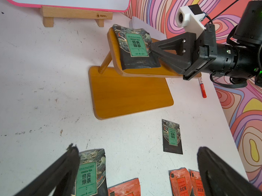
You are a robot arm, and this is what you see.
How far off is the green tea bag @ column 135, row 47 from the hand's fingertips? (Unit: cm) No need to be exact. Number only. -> 18
